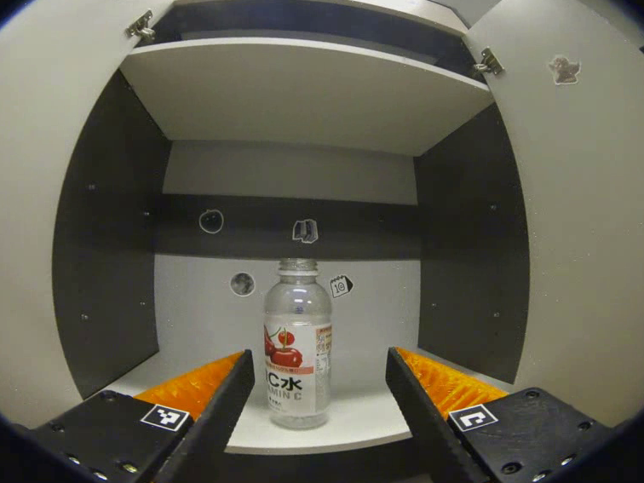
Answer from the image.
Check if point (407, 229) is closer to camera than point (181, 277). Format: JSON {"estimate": false}
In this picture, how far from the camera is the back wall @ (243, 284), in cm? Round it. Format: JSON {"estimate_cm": 43}
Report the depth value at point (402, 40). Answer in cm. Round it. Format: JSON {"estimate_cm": 32}
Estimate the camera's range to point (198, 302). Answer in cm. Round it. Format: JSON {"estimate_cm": 41}
